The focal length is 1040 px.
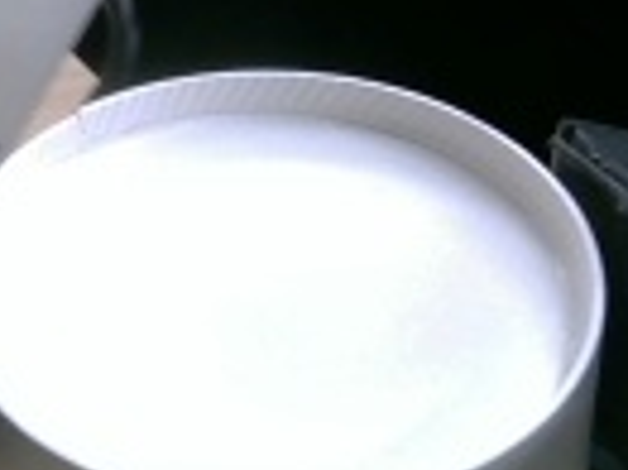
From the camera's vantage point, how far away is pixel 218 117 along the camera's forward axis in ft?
0.37

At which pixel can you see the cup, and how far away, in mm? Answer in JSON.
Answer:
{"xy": [275, 352], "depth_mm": 85}

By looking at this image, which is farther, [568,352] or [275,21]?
[275,21]

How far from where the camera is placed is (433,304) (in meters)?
0.09

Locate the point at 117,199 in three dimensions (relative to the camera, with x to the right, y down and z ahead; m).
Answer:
(-0.019, -0.003, 0.098)

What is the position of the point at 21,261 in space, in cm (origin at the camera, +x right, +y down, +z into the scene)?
(-2.6, 0.2, 8.9)

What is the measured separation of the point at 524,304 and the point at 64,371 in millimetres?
38

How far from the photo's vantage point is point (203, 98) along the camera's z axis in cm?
11.4

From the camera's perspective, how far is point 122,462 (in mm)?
74

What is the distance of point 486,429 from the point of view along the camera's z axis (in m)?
0.08

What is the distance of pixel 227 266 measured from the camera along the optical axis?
9.2 cm

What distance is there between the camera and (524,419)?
0.08 m

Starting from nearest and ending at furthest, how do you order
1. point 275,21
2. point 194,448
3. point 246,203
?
point 194,448 → point 246,203 → point 275,21

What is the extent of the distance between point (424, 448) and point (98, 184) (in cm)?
4.1

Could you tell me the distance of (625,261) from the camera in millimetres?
94

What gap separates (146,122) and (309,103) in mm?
18

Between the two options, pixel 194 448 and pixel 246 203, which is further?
pixel 246 203

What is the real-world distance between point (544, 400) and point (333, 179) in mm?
31
